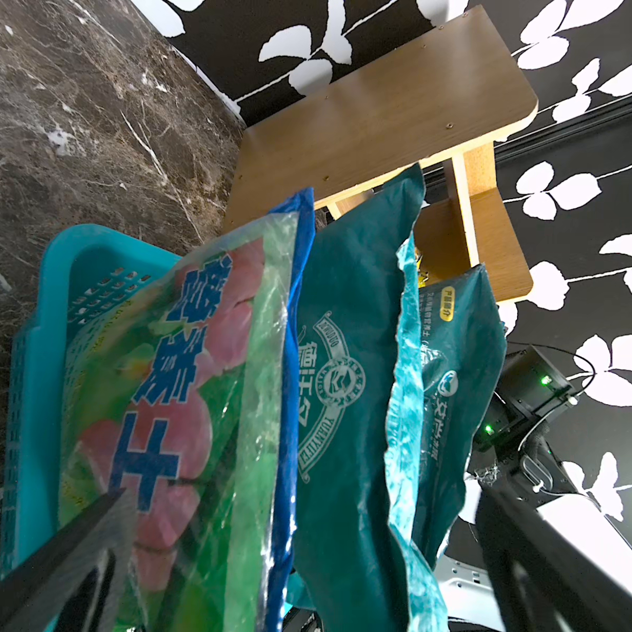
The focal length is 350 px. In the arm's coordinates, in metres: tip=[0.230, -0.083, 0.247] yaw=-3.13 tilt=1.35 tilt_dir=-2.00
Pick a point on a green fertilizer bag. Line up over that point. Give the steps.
Green fertilizer bag: pixel (462, 327)
Where the gripper would land: (248, 512)
Offset right in the picture ≈ 0.137 m
Offset up in the picture ≈ 0.114 m
Picture right, in the arm's axes = (cos(yaw), sin(yaw)) = (cos(-3.13), sin(-3.13)) = (-1.000, -0.012)
Picture up, in the arm's axes = (-sin(yaw), cos(yaw)) = (0.012, -1.000)
Move = offset right × picture right + offset up × picture up = 0.137 × (-1.000, -0.012) + 0.114 × (0.012, -1.000) = (-0.136, -0.116) m
New position = tip + move = (0.230, -0.083) + (-0.136, -0.116) = (0.094, -0.199) m
Distance to move = √((-0.136)² + (-0.116)²) = 0.179 m
Lined up before the move (within 0.02 m)? 0.179 ≥ 0.02, so no
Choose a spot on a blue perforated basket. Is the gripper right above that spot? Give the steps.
Blue perforated basket: pixel (97, 264)
Where the gripper would land: (248, 512)
Offset right in the picture ≈ -0.010 m
Offset up in the picture ≈ 0.130 m
Picture right, in the arm's axes = (cos(yaw), sin(yaw)) = (cos(-3.13), sin(-3.13)) = (-1.000, -0.012)
Picture up, in the arm's axes = (-sin(yaw), cos(yaw)) = (0.012, -1.000)
Move = offset right × picture right + offset up × picture up = -0.010 × (-1.000, -0.012) + 0.130 × (0.012, -1.000) = (0.012, -0.130) m
New position = tip + move = (0.230, -0.083) + (0.012, -0.130) = (0.242, -0.213) m
Distance to move = √(0.012² + (-0.130)²) = 0.131 m
Lined up (within 0.02 m)? 0.131 ≥ 0.02, so no
